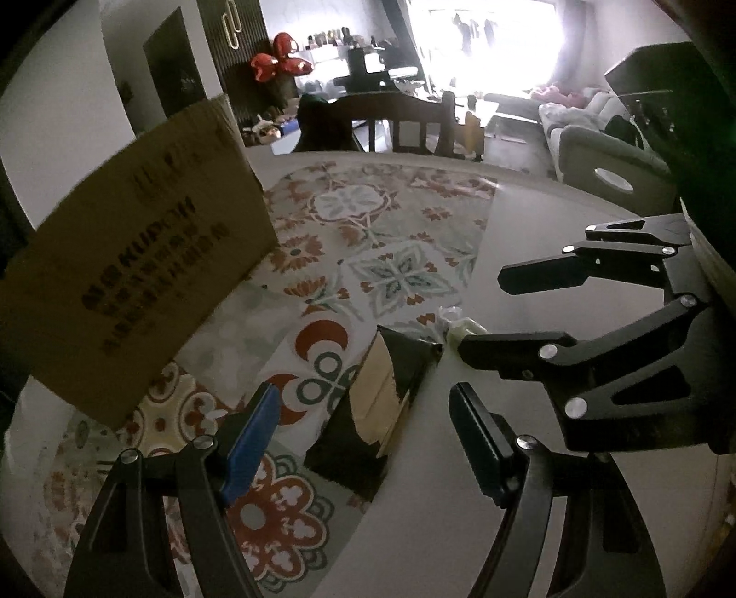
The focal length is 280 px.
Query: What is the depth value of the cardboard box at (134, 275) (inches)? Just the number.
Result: 5.4
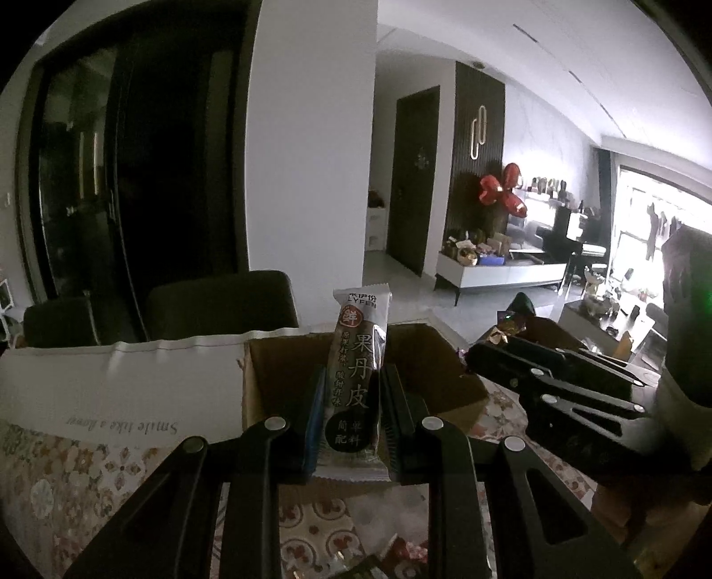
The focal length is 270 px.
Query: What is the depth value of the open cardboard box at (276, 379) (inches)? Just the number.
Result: 12.7
